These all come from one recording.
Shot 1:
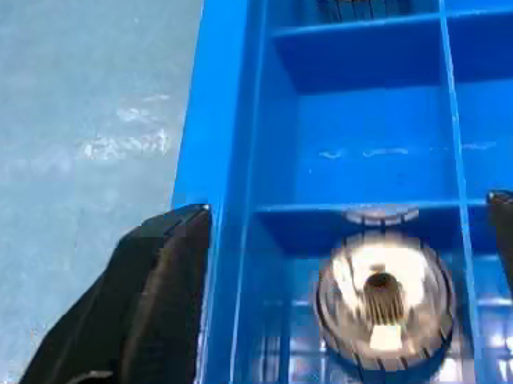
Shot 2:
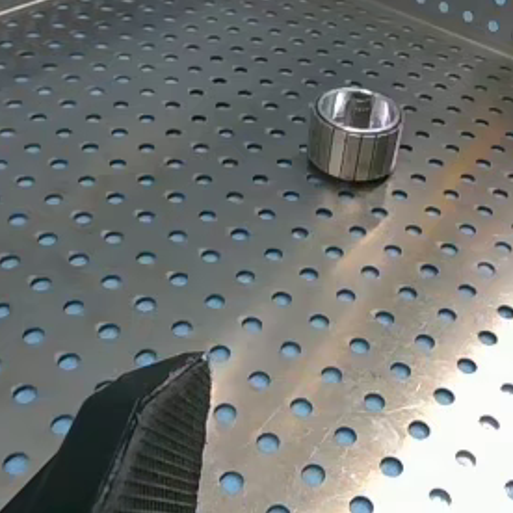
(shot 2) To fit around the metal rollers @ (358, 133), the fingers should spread 34 millimeters.
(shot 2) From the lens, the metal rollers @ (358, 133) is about 263 millimeters away.
